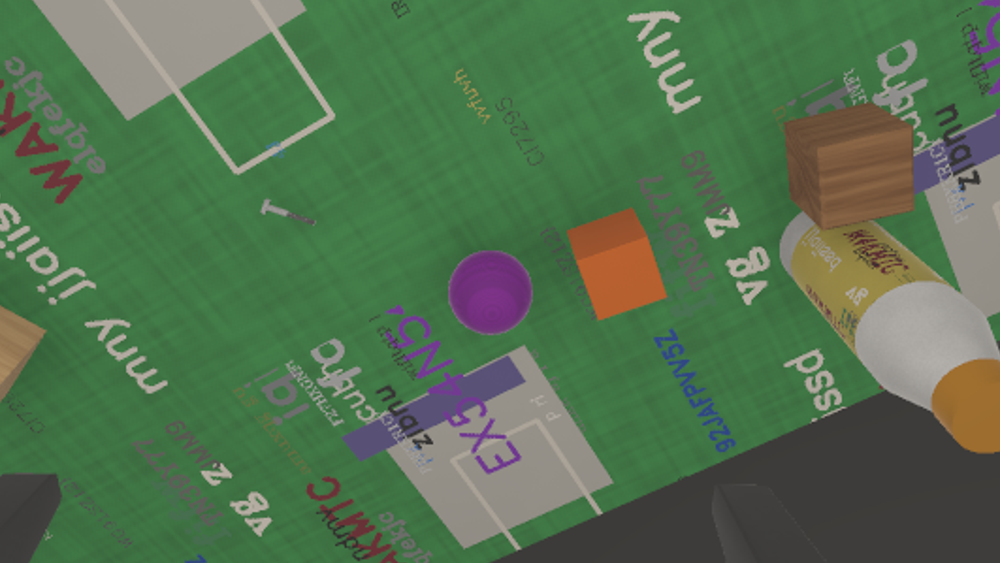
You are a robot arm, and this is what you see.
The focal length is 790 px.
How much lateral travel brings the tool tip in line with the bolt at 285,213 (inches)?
Left 3.0 inches
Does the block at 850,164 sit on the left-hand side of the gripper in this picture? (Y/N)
N
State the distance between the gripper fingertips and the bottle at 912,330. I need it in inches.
Approx. 10.1 inches
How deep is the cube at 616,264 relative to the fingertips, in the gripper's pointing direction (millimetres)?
Approx. 236 millimetres
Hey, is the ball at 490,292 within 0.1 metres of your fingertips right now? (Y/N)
N
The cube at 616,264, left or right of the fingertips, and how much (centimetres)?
Right 7.6 centimetres
